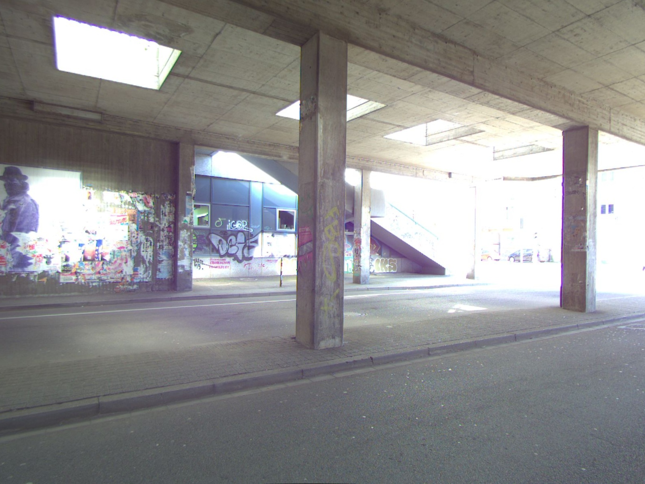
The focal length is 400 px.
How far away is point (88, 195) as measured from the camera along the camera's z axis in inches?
433

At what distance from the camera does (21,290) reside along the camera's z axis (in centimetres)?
1021

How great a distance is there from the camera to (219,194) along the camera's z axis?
16594 mm

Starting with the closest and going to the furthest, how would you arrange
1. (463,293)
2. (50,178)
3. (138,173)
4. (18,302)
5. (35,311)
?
(35,311) < (18,302) < (50,178) < (138,173) < (463,293)

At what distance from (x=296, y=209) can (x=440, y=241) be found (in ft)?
65.4

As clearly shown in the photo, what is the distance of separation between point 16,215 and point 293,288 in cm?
892

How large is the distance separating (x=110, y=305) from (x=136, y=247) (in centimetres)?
277

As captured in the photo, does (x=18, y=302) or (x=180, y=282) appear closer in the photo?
(x=18, y=302)

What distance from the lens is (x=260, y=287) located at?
1304cm

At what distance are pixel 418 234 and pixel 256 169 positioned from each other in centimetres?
870

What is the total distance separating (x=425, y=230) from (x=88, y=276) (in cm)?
1753

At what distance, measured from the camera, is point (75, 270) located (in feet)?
35.6

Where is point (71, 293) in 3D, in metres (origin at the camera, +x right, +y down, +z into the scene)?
(-6.81, 1.33, 10.64)

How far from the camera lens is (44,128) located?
10.5 m

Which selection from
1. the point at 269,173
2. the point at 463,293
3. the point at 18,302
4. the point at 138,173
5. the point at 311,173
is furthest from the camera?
the point at 269,173

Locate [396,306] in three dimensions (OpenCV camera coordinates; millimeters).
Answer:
(1806, 1503, 9694)

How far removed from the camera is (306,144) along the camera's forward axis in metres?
5.30

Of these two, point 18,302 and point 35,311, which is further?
point 18,302

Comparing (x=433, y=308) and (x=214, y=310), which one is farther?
(x=433, y=308)

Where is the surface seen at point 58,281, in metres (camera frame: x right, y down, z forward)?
(-7.18, 1.03, 10.63)

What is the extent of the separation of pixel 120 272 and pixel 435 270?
15711 mm

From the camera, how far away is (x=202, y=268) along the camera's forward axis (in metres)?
16.2

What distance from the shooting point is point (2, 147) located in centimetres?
996
